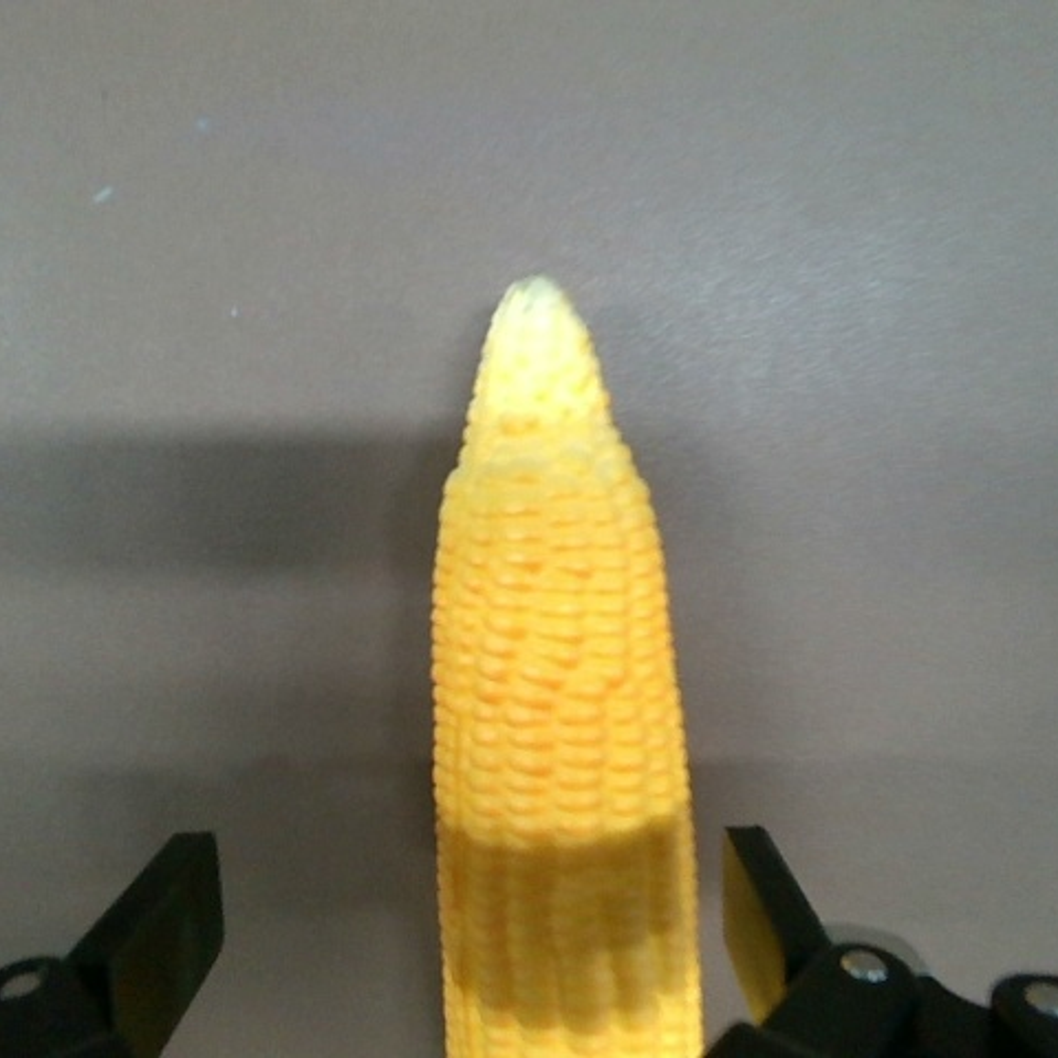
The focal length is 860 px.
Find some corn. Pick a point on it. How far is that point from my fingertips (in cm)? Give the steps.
Where the fingertips would meet: pixel (473, 843), depth ≈ 16.4 cm
Corn: pixel (565, 847), depth ≈ 13.5 cm
Forward = object depth − fingertip depth = 13.5 − 16.4 = -2.9 cm
Right of the fingertips ≈ 1.6 cm
Down from the fingertips ≈ -1.0 cm
Total distance = √(forward² + right² + down²) = √((-2.9)² + 1.6² + (-1.0)²) = 3.5 cm
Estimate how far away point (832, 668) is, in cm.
17.7
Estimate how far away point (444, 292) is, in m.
0.167
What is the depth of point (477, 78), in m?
0.162
